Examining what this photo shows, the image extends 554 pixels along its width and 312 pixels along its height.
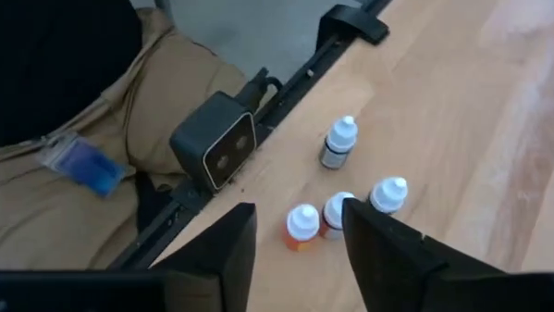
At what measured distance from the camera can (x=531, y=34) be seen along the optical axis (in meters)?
0.297

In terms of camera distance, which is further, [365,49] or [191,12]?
[191,12]

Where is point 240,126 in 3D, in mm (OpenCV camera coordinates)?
(-21, -17, 176)

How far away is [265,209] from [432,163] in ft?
0.420

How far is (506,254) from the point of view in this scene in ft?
0.633

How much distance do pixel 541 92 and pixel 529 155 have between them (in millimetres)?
73

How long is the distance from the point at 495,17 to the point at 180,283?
39.1cm

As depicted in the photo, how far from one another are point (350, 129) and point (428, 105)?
10.9cm

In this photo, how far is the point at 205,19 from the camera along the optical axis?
150.9 cm

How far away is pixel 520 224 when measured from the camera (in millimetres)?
203

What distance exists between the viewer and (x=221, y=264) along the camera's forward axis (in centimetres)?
6.1

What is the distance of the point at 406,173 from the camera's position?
21.8cm

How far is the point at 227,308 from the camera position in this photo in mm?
64

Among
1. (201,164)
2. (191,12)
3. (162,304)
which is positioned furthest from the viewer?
(191,12)

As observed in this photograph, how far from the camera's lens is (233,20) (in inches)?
59.44

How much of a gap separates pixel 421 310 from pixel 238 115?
0.133 m

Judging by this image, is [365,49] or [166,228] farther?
[365,49]

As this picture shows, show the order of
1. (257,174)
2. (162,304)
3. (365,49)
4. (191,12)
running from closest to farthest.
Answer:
1. (162,304)
2. (257,174)
3. (365,49)
4. (191,12)

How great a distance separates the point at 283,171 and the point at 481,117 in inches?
6.71

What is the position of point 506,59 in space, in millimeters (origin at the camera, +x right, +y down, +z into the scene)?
(212, -89, 279)

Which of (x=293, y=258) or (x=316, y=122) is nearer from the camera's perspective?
(x=293, y=258)

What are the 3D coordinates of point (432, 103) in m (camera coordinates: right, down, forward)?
(0.129, -0.044, 0.250)

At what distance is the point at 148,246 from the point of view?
18.6 cm
